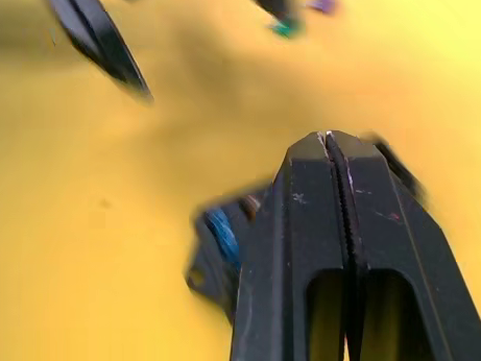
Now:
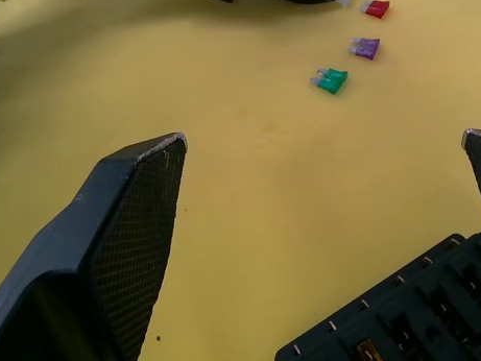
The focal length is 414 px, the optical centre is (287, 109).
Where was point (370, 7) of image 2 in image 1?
out of view
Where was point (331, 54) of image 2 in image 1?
hidden
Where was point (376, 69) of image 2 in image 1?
[329, 25]
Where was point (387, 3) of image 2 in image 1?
out of view
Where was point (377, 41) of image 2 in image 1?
[335, 1]
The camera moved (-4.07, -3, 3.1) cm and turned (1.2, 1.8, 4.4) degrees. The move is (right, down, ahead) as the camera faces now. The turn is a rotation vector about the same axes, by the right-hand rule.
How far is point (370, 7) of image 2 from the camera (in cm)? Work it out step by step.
In image 1: out of view, so can't triangulate
Estimated depth: about 30.5 cm
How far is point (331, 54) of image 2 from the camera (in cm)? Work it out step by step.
In image 1: hidden, so can't triangulate
Estimated depth: about 27.5 cm
